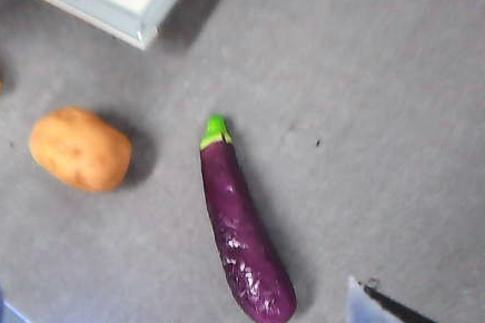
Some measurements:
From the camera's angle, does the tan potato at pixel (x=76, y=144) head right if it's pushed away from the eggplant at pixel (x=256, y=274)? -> no
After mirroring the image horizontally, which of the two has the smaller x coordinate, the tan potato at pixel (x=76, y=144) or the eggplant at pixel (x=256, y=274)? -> the eggplant
